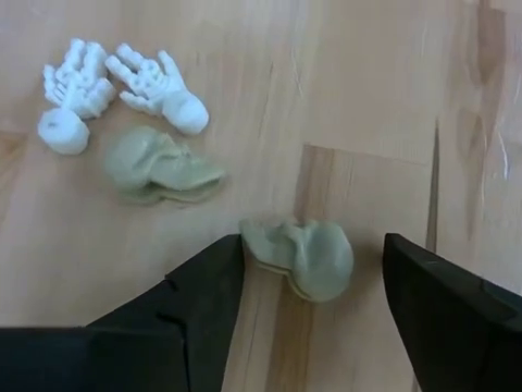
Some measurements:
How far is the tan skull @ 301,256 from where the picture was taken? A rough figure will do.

10 centimetres

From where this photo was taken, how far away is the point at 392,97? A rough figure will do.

12 centimetres

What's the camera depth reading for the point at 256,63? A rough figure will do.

12 centimetres

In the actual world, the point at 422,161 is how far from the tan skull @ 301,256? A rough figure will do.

5 centimetres

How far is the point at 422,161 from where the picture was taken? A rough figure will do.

11 centimetres

